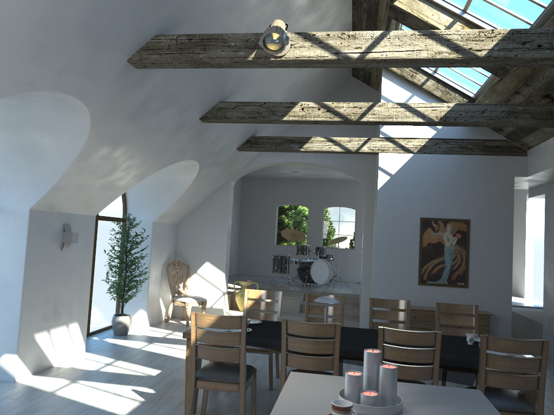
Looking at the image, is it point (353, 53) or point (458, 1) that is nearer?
point (353, 53)

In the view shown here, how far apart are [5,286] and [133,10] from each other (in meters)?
3.26

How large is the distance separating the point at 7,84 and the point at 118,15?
95cm

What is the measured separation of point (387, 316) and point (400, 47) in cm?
310

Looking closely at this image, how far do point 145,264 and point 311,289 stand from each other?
14.8ft

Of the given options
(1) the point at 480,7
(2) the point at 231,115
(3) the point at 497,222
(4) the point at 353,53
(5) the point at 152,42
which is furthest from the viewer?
(3) the point at 497,222

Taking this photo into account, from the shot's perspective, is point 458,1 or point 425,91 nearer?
point 458,1

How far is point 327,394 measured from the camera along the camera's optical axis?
7.77 ft

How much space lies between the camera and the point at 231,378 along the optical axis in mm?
3929

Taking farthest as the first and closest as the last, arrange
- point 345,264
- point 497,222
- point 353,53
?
point 345,264 → point 497,222 → point 353,53

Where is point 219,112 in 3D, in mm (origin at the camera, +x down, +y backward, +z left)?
(-1199, -6059, 728)

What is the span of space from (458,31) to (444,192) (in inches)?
161

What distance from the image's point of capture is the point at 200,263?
30.5 feet

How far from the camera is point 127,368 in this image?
5.70 meters

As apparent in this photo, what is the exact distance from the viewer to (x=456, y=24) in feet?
18.2

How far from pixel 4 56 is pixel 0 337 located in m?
3.20

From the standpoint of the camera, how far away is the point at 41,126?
15.4 ft

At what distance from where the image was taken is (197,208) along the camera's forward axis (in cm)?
939

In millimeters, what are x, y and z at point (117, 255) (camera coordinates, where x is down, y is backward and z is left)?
(759, -7610, 2527)

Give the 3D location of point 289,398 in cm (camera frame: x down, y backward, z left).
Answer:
(91, -228, -6)

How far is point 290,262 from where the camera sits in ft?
41.7

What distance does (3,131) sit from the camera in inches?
190
